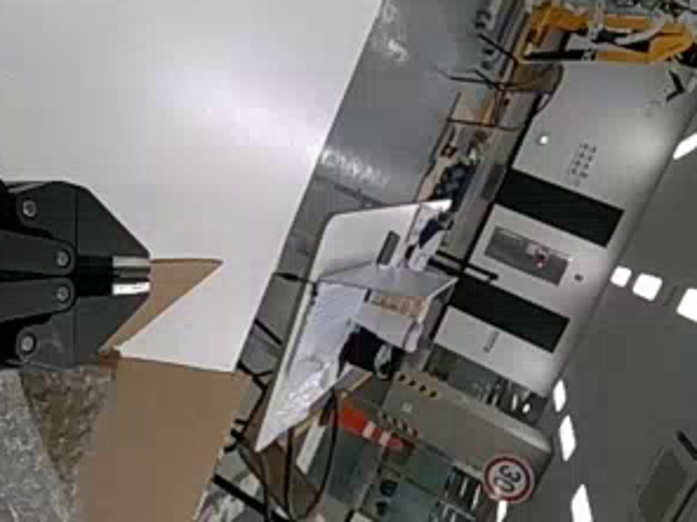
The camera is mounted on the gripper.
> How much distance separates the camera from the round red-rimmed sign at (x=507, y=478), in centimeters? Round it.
463 cm
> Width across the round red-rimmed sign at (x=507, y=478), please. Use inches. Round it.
17 in
